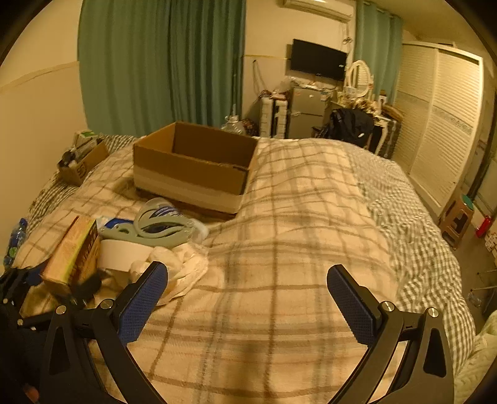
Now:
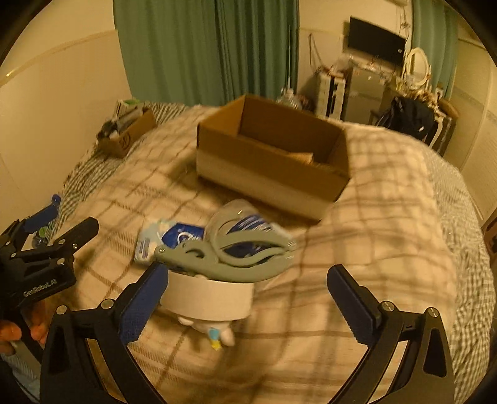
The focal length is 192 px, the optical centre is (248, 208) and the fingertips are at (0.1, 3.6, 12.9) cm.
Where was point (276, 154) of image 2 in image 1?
[189, 160]
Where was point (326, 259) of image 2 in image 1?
[231, 239]
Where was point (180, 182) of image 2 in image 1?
[122, 195]
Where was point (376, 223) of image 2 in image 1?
[285, 209]
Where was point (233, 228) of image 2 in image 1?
[151, 215]
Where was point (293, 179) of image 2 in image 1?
[202, 179]
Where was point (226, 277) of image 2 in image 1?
[138, 242]
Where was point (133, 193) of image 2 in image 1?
[86, 203]
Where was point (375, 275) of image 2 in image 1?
[267, 242]
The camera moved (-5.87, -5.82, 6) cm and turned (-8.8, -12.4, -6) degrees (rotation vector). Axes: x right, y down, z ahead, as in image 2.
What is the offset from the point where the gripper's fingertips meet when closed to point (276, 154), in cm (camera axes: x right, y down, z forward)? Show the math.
Match in image 1: (189, 160)
Lens distortion: too large to triangulate
Estimated depth: about 22.6 cm
Right of the camera: about 3.4 cm
Down from the camera: about -6.5 cm
Offset = (right, down, depth) - fingertips = (3.4, -6.5, 22.6) - (0.1, 3.6, 12.9) = (3.3, -10.1, 9.7) cm
Is that point where the fingertips would close? no
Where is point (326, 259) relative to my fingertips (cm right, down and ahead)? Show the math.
Match in image 1: (231, 239)
Lens distortion: too large to triangulate
Estimated depth: about 20.8 cm
Right of the camera: about 9.3 cm
Down from the camera: about 6.0 cm
Offset = (right, down, depth) - fingertips = (9.3, 6.0, 20.8) - (0.1, 3.6, 12.9) = (9.2, 2.4, 7.9) cm
Is that point where the fingertips would close? no
